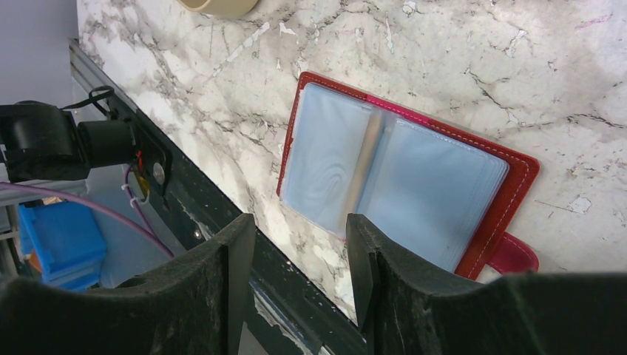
range offset pixel (313, 328) behind pixel (468, 144):
12.5 cm
d(pixel (566, 81), pixel (466, 273)):
10.6 cm
pixel (402, 59) depth (from camera):
18.3 cm
